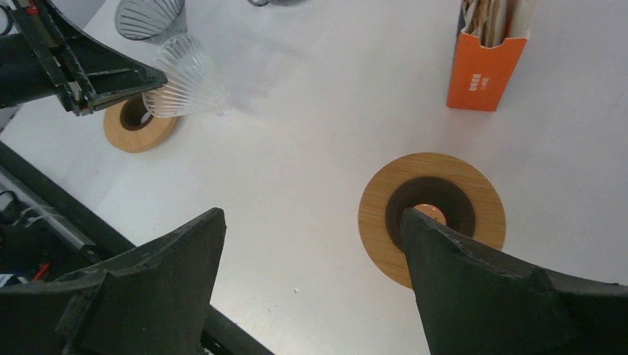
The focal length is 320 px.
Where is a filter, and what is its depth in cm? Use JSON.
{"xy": [192, 94], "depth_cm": 37.5}
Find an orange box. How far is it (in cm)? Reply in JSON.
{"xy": [483, 66], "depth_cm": 30.1}
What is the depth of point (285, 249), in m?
0.38
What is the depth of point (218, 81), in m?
0.39
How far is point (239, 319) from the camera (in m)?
0.37
